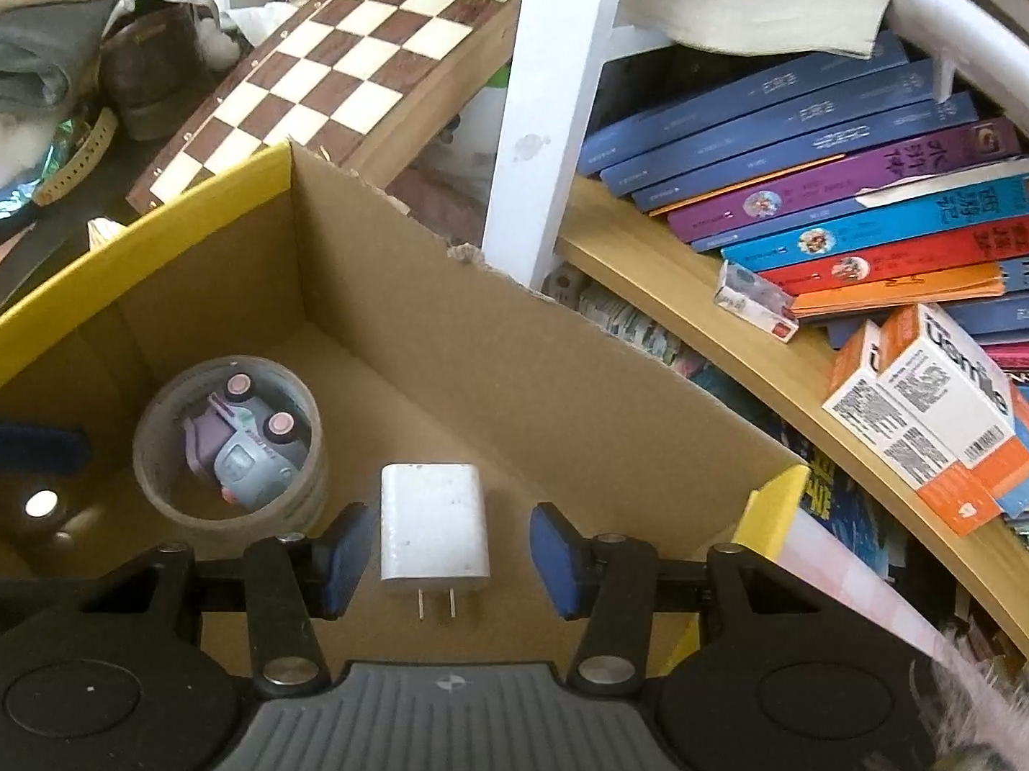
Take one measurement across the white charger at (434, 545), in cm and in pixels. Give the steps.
Physical span: about 5.4 cm
Opposite edges: (434, 463), (434, 592)
Span in pixels = 592 - 463 = 129 px
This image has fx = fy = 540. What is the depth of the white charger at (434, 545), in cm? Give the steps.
Depth = focal length * physical span / span in pixels = 540 * 5.4 / 129 = 22.6 cm
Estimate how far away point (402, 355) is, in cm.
25.0
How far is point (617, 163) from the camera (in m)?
0.317
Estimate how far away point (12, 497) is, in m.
0.179
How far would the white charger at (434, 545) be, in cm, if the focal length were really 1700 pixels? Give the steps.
Depth = focal length * physical span / span in pixels = 1700 * 5.4 / 129 = 71.2 cm
